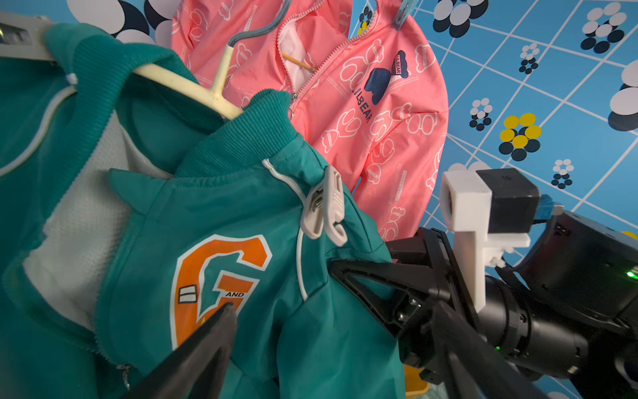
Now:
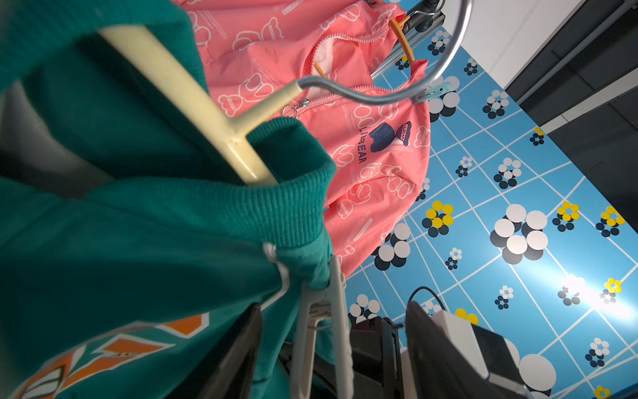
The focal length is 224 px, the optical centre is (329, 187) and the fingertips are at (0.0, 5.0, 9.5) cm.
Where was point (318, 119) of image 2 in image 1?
[312, 104]
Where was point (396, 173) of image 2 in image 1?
[410, 111]
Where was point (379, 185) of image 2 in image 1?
[399, 133]
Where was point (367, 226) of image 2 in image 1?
[403, 180]
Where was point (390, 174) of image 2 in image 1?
[406, 116]
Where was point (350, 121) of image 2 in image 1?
[341, 88]
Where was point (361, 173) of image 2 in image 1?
[371, 130]
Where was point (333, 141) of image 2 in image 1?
[333, 116]
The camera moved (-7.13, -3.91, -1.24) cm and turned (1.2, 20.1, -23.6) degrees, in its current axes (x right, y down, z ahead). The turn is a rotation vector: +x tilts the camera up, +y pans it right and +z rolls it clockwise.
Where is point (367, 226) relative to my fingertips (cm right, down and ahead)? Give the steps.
In image 1: (403, 180)
Lens distortion: small
Without the rotation = (403, 180) rotated by (-1.2, -20.1, 23.6) degrees = (320, 198)
Shift in x = 320 − 367 = -47 px
Pixels from centre = 320 − 329 = -9 px
Depth = (focal length × move right − pixels from centre × move ahead) / shift = (224 × (-7.13) − (-9) × (-1.24)) / (-47) = (-1597.12 − 11.16) / (-47) = -1608.28 / (-47) = 34.2 cm
Right of the camera ≈ 5.8 cm
Down from the camera ≈ 5.5 cm
Offset = (right, down, depth) − fingertips = (5.8, 5.5, 34.2) − (0.0, 5.0, 9.5) = (5.8, 0.5, 24.7) cm
Between the fingers? no
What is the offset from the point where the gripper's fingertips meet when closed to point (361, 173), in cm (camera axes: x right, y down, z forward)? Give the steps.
In image 1: (371, 130)
Lens distortion: small
Without the rotation = (371, 130) rotated by (-1.2, -20.1, 23.6) degrees = (312, 141)
Shift in x = 312 − 361 = -49 px
Pixels from centre = 312 − 329 = -17 px
Depth = (focal length × move right − pixels from centre × move ahead) / shift = (224 × (-7.13) − (-17) × (-1.24)) / (-49) = (-1597.12 − 21.08) / (-49) = -1618.2 / (-49) = 33.0 cm
Right of the camera = (x − centre x) × depth / focal length = (361 − 329) × 33.0 / 224 = 4.7 cm
Down from the camera = (y − centre y) × depth / focal length = (173 − 187) × 33.0 / 224 = -2.1 cm
Offset = (right, down, depth) − fingertips = (4.7, -2.1, 33.0) − (0.0, 5.0, 9.5) = (4.7, -7.1, 23.5) cm
Between the fingers? no
